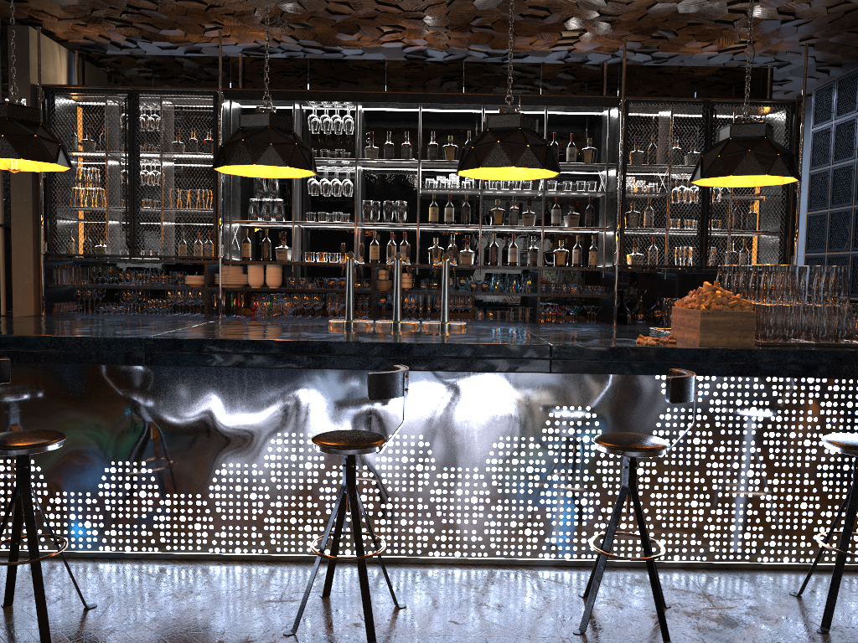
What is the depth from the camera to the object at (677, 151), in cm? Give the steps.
Edges: (676, 137), (677, 165)
Real size across the line of sight ≈ 26.3 cm
Size in pixels = √((677 − 676)² + (165 − 137)²) = 28 px
Focal length ≈ 740 px
Distance = focal length × real size ÷ size in pixels = 740 × 26.3 ÷ 28 = 695.1 cm
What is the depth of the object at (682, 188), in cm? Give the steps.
Edges: (681, 174), (686, 203)
Real size across the line of sight ≈ 26.2 cm
Size in pixels = √((686 − 681)² + (203 − 174)²) = 29 px
Distance = focal length × real size ÷ size in pixels = 740 × 26.2 ÷ 29 = 668.6 cm
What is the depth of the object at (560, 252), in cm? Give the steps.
Edges: (561, 239), (561, 266)
Real size across the line of sight ≈ 25.8 cm
Size in pixels = 266 − 239 = 27 px
Distance = focal length × real size ÷ size in pixels = 740 × 25.8 ÷ 27 = 707.1 cm
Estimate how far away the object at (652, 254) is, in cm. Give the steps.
Edges: (653, 237), (652, 267)
Real size across the line of sight ≈ 28.1 cm
Size in pixels = √((653 − 652)² + (267 − 237)²) = 30 px
Distance = focal length × real size ÷ size in pixels = 740 × 28.1 ÷ 30 = 693.1 cm
